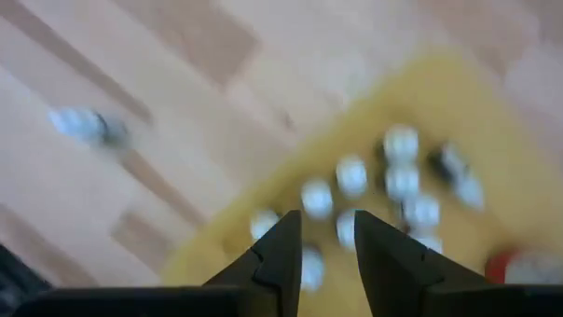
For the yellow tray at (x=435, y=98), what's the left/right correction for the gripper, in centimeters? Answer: Right: 8.5 cm.
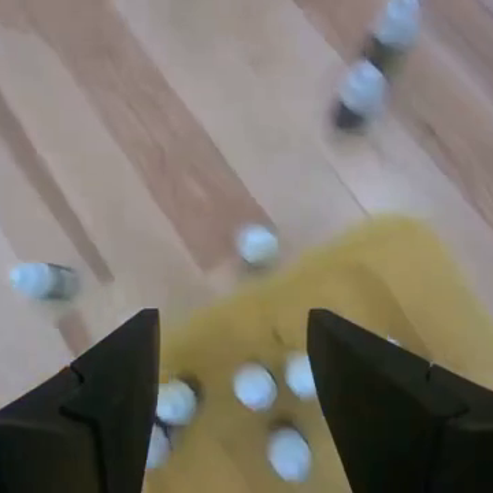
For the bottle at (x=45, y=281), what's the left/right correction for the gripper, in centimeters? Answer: Left: 8.5 cm.
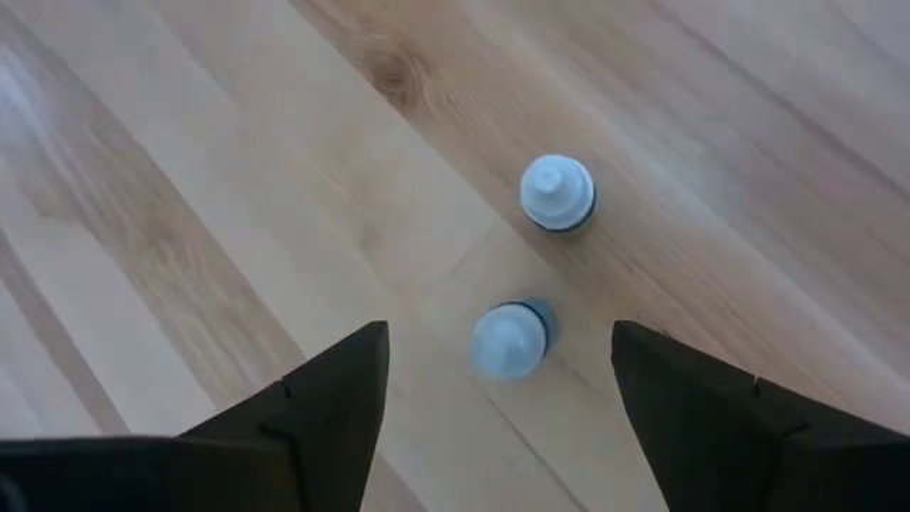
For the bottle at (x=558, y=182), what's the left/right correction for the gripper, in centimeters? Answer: Right: 1.2 cm.
